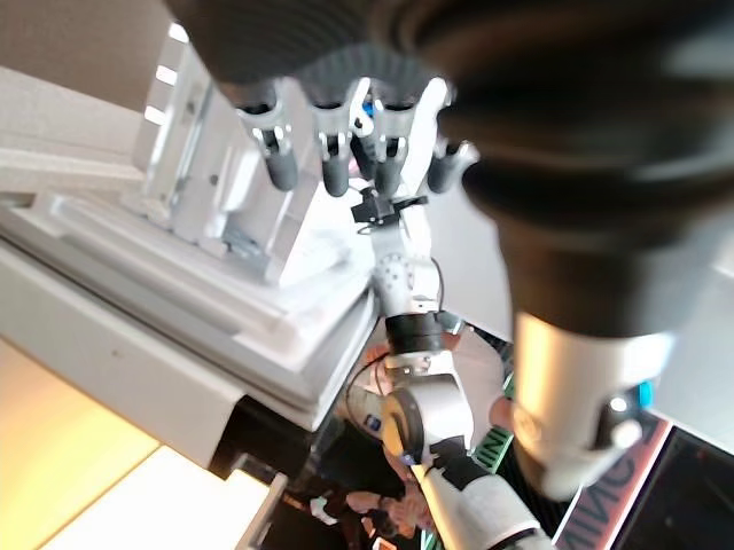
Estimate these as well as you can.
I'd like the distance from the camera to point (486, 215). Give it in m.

0.073 m

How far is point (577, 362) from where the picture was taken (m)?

0.084 m

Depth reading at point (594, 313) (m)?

0.073 m

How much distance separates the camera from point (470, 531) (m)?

0.290 m

